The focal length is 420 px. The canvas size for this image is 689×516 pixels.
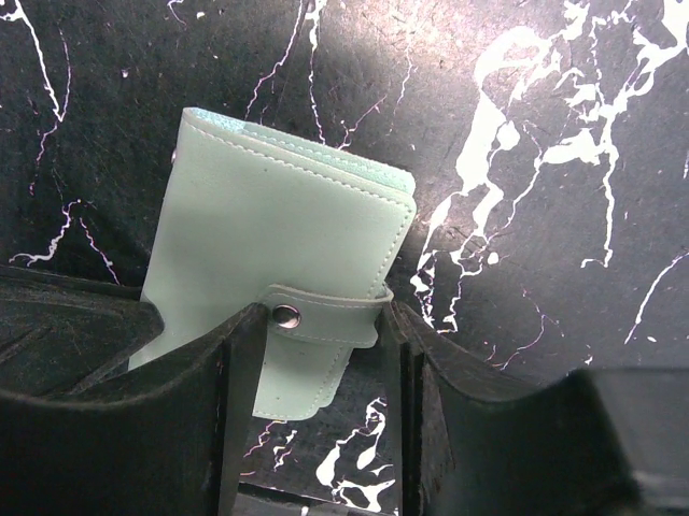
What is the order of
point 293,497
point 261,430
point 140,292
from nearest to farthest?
1. point 140,292
2. point 261,430
3. point 293,497

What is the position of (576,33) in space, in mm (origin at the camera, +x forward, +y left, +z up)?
(124, -69, 68)

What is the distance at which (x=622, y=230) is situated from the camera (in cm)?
15.1

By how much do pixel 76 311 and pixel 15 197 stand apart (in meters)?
0.053

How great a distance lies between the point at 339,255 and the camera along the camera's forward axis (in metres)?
0.138

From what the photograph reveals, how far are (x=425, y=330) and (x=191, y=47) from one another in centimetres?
10.7

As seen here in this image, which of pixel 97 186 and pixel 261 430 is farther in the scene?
pixel 261 430

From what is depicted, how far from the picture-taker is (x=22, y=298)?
0.368ft

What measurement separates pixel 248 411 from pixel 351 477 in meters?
0.108

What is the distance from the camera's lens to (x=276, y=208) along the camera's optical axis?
0.434 ft

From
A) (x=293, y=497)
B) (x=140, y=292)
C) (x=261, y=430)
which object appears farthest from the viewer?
(x=293, y=497)

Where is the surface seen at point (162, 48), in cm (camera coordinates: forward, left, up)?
(12.4, 5.4, 6.3)

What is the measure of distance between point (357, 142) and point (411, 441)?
0.090 metres

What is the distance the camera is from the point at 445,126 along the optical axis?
135 mm

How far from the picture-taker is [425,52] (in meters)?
0.126

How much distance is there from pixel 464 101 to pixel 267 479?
0.606 feet

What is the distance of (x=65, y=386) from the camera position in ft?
0.407

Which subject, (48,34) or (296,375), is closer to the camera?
(48,34)

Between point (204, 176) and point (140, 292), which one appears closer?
point (204, 176)

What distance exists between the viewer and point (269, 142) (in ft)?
0.414

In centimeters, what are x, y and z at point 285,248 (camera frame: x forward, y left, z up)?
(13.8, 1.9, 0.4)

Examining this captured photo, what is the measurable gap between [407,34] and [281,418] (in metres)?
0.147

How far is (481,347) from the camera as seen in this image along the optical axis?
6.71 inches
